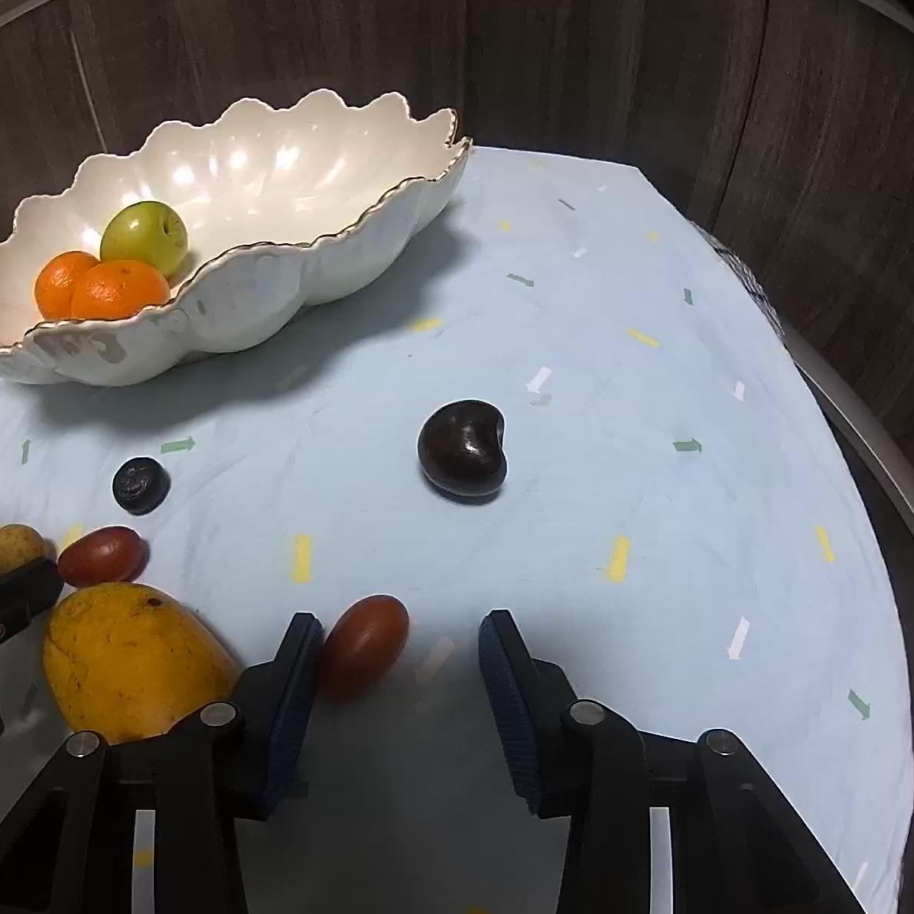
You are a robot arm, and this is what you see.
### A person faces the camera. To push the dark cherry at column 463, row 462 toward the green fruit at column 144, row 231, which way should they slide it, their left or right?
right

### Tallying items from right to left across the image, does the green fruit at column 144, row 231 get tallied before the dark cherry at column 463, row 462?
no

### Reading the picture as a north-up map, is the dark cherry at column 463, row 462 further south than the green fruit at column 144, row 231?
yes

